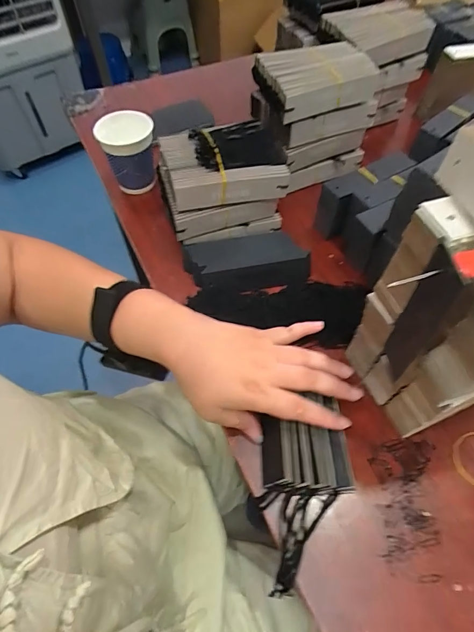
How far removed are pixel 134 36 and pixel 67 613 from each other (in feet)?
8.74

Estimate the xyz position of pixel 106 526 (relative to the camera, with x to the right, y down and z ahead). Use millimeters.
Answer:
(-107, 173, 310)

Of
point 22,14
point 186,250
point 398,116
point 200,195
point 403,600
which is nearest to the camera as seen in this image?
point 403,600

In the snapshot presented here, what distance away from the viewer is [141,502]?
35.5 cm

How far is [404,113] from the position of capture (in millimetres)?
654

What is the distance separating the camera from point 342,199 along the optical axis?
44.7 centimetres

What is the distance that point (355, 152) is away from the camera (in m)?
0.55

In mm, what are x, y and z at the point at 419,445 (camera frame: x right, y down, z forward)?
(173, 123, 358)

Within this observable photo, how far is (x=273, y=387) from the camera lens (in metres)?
0.32

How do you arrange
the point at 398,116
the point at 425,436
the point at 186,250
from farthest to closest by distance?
the point at 398,116 → the point at 186,250 → the point at 425,436

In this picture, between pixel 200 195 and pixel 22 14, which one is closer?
pixel 200 195

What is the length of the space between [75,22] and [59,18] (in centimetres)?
48.0

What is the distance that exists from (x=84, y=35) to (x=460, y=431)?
222.8cm

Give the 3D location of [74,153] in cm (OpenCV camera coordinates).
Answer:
(-74.8, -74.8, 173.8)

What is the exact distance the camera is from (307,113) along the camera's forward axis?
45.3 cm

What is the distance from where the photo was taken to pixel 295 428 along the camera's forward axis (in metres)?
0.34

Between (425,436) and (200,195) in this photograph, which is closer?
(425,436)

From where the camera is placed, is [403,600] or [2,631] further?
[403,600]

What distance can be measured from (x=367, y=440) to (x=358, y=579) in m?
0.11

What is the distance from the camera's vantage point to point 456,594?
11.70 inches

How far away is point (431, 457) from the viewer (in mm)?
352

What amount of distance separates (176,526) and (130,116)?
508mm

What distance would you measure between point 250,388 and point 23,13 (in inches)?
67.72
